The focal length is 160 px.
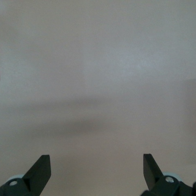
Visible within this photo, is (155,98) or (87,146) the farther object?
(87,146)

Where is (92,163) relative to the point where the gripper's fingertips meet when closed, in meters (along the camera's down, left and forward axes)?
(0.199, 0.022, 0.457)

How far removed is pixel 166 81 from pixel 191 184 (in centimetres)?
42.7

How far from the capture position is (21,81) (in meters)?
0.599

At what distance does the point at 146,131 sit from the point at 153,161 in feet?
1.615

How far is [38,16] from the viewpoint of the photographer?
1.866 ft

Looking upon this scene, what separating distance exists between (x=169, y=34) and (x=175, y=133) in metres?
0.369

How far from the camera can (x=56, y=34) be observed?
57.2cm

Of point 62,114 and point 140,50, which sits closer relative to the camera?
point 140,50

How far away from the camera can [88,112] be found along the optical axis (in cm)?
59.8

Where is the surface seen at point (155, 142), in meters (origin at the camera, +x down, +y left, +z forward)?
(0.171, -0.223, 0.596)

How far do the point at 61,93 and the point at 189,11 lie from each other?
545 mm

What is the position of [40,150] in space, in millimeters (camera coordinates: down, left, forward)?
(203, 224, 626)

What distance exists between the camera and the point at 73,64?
0.581m

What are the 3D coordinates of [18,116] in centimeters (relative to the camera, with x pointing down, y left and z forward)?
(7.1, 30.0, 61.6)

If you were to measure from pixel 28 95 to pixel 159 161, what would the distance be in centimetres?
56.4

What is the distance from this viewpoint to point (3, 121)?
0.621m

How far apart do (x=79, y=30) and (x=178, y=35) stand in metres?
0.353

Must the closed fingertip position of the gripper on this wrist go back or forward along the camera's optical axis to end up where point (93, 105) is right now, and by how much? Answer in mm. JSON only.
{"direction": "forward", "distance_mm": 430}

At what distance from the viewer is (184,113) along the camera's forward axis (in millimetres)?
576

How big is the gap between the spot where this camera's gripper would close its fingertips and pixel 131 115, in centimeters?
44.4

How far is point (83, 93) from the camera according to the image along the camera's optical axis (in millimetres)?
591

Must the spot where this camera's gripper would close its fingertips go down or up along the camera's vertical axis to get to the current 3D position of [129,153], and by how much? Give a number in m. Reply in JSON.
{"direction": "down", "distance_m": 0.153}

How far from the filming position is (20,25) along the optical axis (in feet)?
1.890
